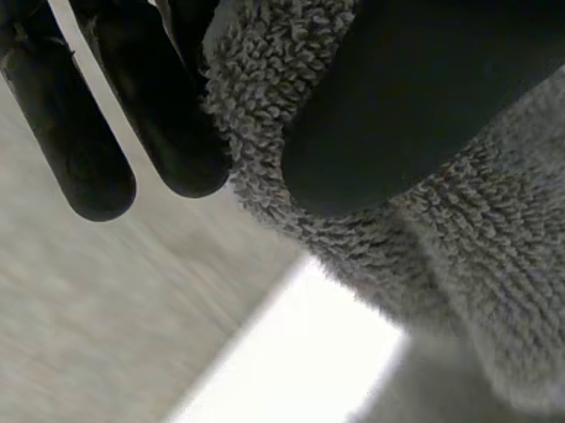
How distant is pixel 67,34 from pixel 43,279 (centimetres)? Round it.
26 centimeters
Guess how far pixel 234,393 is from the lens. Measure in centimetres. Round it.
55 centimeters
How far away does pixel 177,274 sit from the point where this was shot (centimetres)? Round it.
62 centimeters
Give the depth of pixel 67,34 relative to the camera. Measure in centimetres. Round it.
59 centimeters
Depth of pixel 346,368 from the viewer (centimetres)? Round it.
48 centimeters
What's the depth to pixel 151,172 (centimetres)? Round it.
61 centimeters
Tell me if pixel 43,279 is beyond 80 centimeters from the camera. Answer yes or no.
no
